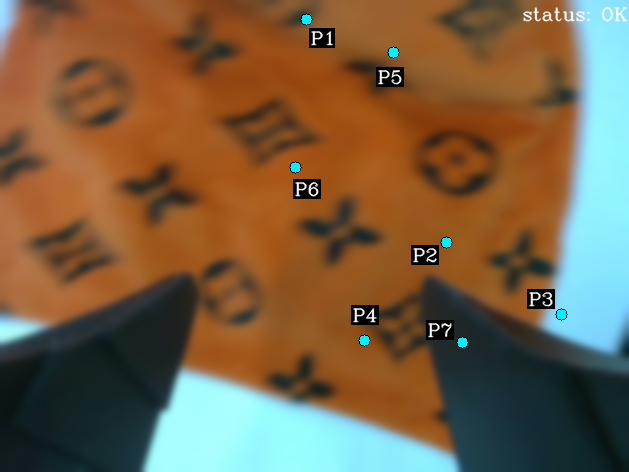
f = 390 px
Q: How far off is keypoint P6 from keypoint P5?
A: about 11.7 cm
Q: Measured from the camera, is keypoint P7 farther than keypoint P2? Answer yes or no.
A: no
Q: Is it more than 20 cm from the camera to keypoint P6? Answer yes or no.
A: yes
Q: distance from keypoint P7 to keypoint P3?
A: about 24.9 cm
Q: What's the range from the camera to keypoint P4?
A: about 30.2 cm
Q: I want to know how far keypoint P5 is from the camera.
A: about 29.4 cm
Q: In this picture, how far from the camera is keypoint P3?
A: about 30.1 cm
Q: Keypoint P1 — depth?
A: about 29.8 cm
